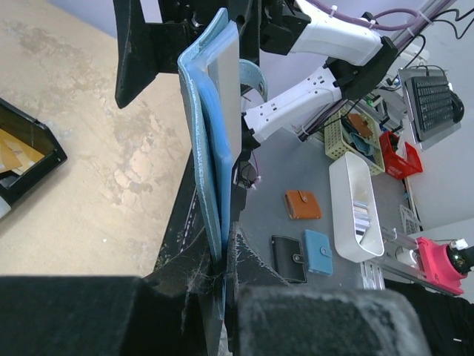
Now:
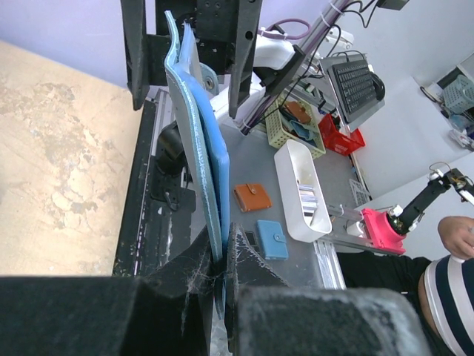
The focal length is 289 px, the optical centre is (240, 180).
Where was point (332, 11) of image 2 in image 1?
[419, 19]
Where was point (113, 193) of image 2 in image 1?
[169, 178]
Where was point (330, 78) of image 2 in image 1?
[407, 90]
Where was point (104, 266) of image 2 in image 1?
[152, 248]
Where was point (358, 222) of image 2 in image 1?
[412, 250]
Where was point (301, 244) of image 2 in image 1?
[347, 262]
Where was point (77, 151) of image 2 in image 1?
[141, 134]
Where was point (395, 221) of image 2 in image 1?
[456, 256]
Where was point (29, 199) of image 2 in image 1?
[94, 172]
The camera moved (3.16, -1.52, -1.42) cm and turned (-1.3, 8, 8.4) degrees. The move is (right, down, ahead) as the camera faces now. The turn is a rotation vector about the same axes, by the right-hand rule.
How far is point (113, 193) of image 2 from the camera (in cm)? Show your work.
Match in image 1: (169, 178)
Lens distortion: small
With the camera's turn undone = (169, 178) rotated by (1.3, -8, -8.4) degrees = (125, 185)
Parallax in x = 125 - 113 = 12 px
Pixels from centre = 125 - 240 = -115 px
Depth = (focal length · move right - pixels from centre · move ahead) / parallax = (289 · 3.16 - (-115) · (-1.42)) / 12 = (913.24 - 163.3) / 12 = 749.94 / 12 = 62.5 cm
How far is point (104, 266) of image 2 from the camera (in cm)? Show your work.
Match in image 1: (152, 248)
Lens distortion: small
With the camera's turn undone = (152, 248) rotated by (1.3, -8, -8.4) degrees = (118, 260)
Parallax in x = 118 - 104 = 14 px
Pixels from centre = 118 - 240 = -122 px
Depth = (focal length · move right - pixels from centre · move ahead) / parallax = (289 · 3.16 - (-122) · (-1.42)) / 14 = (913.24 - 173.24) / 14 = 740 / 14 = 52.9 cm
